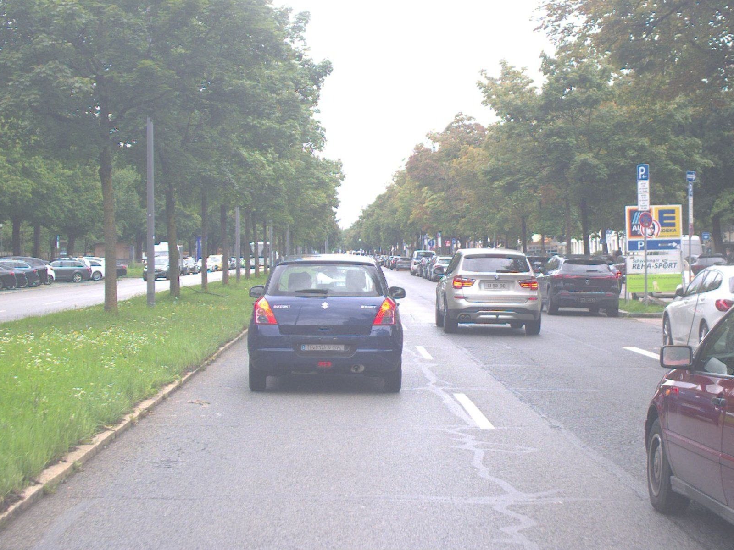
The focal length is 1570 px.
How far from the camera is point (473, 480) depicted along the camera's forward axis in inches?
416

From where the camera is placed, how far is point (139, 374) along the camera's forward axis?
15435mm

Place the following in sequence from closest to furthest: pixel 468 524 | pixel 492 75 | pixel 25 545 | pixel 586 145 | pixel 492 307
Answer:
pixel 25 545 → pixel 468 524 → pixel 492 307 → pixel 586 145 → pixel 492 75

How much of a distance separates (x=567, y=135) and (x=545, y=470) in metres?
38.2

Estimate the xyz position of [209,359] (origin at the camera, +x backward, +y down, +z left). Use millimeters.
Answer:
(-19950, 1061, 1991)

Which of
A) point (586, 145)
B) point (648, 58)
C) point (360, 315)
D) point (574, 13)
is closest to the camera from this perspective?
point (360, 315)

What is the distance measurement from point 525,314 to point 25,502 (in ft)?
67.6

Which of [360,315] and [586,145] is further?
[586,145]

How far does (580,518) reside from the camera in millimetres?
9153

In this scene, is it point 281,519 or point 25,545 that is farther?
point 281,519

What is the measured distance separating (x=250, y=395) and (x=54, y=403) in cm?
555

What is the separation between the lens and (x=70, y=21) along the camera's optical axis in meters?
26.2

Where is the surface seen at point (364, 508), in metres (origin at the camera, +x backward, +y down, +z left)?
(-9.36, 1.38, 0.02)

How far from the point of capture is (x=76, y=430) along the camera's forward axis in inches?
436

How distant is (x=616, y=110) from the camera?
5341cm

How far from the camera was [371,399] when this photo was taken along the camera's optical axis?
640 inches

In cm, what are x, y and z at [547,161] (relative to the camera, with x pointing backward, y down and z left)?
(-4968, -358, -570)

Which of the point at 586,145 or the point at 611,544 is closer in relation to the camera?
the point at 611,544

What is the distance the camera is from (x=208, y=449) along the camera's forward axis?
12.0 meters

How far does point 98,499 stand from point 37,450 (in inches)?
18.7

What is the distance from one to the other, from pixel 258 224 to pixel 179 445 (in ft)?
189

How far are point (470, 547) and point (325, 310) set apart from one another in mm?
8036

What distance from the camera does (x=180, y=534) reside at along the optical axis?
847cm
